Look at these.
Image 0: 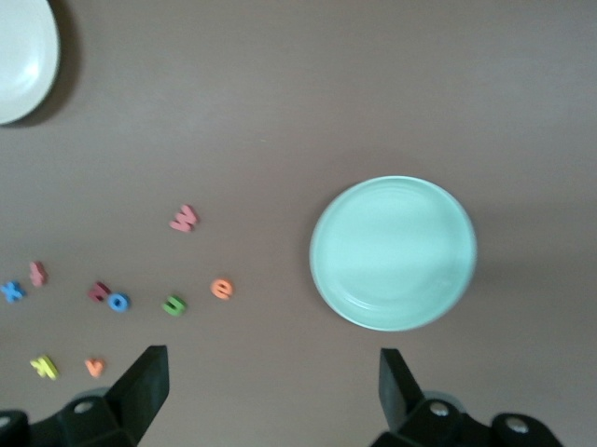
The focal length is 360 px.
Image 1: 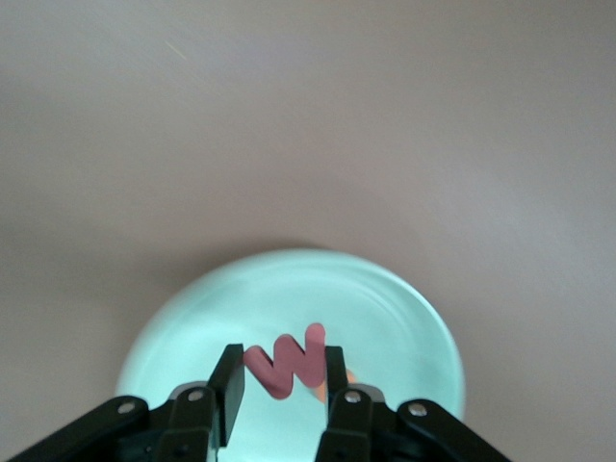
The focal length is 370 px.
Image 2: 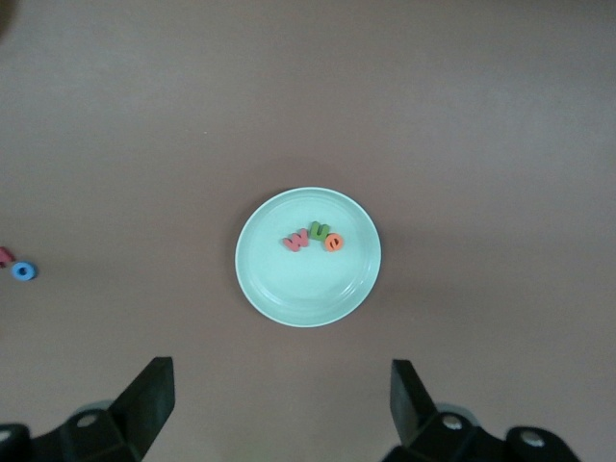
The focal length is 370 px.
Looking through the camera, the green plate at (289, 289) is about 53.2 centimetres away.
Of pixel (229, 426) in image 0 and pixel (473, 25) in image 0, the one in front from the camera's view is pixel (473, 25) in image 0.
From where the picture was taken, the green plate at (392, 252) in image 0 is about 46.1 centimetres away.
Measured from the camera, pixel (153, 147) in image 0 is 45.6 centimetres away.
